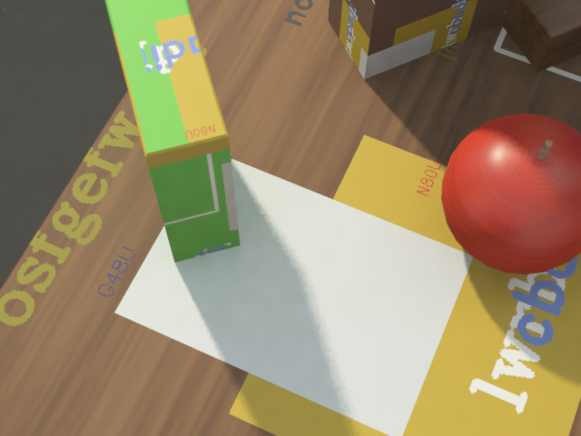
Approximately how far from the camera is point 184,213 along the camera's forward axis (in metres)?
0.34

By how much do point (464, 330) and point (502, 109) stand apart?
108 mm

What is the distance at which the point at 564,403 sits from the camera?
34.8 cm

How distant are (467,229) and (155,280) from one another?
0.417 ft

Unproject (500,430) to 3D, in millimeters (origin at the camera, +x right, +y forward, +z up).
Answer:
(80, 344, -81)

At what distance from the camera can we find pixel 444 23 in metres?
0.40

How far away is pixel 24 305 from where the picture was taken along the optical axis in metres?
0.36

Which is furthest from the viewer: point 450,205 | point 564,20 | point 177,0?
point 564,20

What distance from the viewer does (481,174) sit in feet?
1.09

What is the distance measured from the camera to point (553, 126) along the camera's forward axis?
340mm

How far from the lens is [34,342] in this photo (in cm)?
35.8

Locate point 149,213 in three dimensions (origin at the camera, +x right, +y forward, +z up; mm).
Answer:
(-60, 383, 2)

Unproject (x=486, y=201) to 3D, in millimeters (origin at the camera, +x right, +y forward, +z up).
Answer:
(72, 332, 6)

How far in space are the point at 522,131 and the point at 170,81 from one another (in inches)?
5.19

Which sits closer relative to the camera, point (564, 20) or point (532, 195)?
point (532, 195)

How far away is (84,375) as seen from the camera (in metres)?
0.35

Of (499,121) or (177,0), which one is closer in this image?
(177,0)

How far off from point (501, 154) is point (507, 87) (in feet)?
0.30

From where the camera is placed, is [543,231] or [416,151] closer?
[543,231]

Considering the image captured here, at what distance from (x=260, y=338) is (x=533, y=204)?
0.12 m

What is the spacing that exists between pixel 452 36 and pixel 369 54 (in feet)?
0.15

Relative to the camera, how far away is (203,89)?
305 mm

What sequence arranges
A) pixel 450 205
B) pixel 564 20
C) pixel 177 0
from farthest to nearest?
pixel 564 20, pixel 450 205, pixel 177 0
